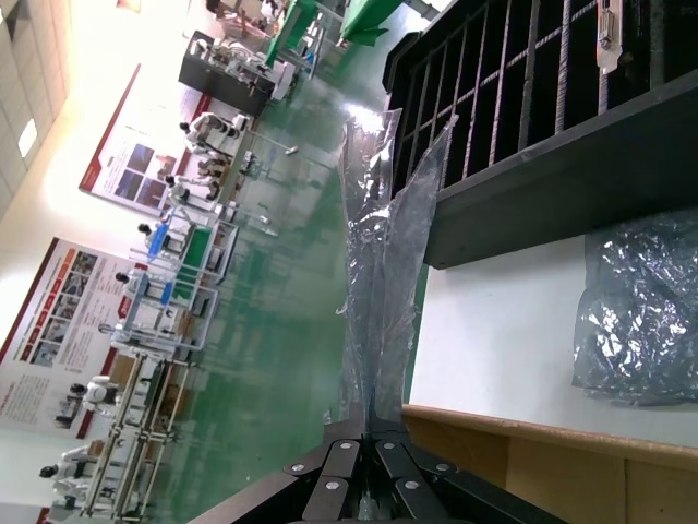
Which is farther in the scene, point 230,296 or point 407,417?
point 230,296

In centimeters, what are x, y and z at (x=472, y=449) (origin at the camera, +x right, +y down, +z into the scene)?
(12.6, 18.9, 42.5)

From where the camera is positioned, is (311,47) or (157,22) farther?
(157,22)

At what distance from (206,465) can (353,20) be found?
13.577ft

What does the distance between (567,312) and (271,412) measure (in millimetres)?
3113

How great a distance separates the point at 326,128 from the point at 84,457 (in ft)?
17.70

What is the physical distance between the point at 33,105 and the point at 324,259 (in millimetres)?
5371

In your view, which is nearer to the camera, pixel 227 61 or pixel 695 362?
pixel 695 362

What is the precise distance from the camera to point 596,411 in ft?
1.26

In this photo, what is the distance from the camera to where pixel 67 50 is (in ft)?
20.59

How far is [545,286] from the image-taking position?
47.8 centimetres

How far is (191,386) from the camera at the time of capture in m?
6.09

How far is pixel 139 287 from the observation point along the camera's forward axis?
597.4cm

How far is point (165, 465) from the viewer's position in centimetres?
590.9

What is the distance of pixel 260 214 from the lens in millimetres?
5882

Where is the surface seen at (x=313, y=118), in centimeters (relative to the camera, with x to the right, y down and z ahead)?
(-38.6, -167.6, 507.0)

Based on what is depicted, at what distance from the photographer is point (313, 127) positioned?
4.93 metres
